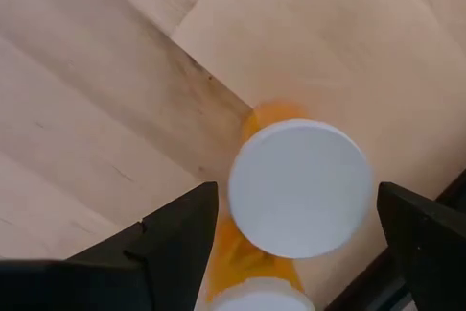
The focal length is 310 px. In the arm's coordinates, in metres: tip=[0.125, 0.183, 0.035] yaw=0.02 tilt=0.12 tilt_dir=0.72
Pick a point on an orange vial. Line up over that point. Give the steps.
Orange vial: pixel (301, 188)
Going straight down, the gripper lands at: (301, 191)
Gap right in the picture ≈ -0.005 m
Gap up in the picture ≈ 0.011 m
Picture right, in the arm's axes = (cos(yaw), sin(yaw)) = (cos(0.02), sin(0.02)) = (1.000, 0.020)
Picture up, in the arm's axes = (-sin(yaw), cos(yaw)) = (-0.020, 1.000)
Move = gap right × picture right + gap up × picture up = -0.005 × (1.000, 0.020) + 0.011 × (-0.020, 1.000) = (-0.005, 0.011) m
New position = tip + move = (0.125, 0.183) + (-0.005, 0.011) = (0.120, 0.194) m
Distance to move = √((-0.005)² + 0.011²) = 0.012 m
Lined up before moving (within 0.02 m)? 0.012 < 0.02, so yes
